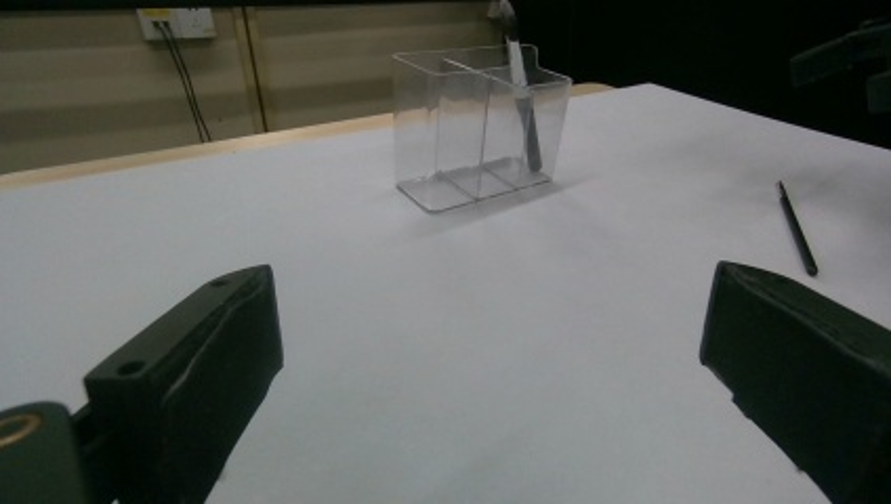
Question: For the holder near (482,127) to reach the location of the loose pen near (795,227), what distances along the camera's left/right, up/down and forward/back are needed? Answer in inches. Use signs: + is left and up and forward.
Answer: -9.3, -2.7, 0.8

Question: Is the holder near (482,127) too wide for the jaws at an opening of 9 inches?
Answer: no

